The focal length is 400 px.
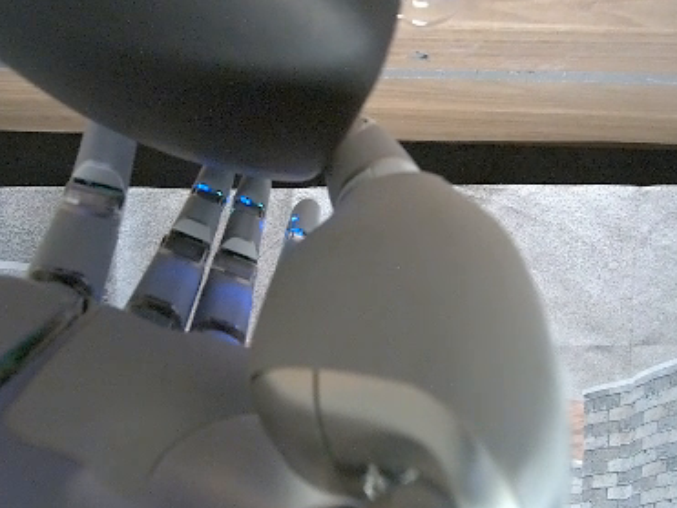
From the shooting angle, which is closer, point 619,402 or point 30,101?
point 30,101

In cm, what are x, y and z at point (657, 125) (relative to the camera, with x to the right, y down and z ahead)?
(35.5, -13.6, 49.6)

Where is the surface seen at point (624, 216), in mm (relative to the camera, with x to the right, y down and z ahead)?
(367, -47, 573)

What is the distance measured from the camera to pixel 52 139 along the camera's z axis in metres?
0.51

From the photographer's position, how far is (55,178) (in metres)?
0.52

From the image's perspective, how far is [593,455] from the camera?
595 mm

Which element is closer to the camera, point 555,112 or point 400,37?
point 400,37

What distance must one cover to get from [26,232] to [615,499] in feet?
2.77

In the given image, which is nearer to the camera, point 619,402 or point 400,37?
point 400,37

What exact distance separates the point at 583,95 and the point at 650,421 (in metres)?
0.44

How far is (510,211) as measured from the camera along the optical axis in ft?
1.83

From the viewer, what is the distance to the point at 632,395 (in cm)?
59.4

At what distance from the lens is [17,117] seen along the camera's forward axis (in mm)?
438

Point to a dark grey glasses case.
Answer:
(137, 24)

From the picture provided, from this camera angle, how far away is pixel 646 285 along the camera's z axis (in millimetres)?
584

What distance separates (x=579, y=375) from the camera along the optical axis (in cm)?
58.5

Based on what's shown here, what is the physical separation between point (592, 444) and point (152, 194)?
657 millimetres

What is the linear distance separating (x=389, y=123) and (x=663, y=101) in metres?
0.25
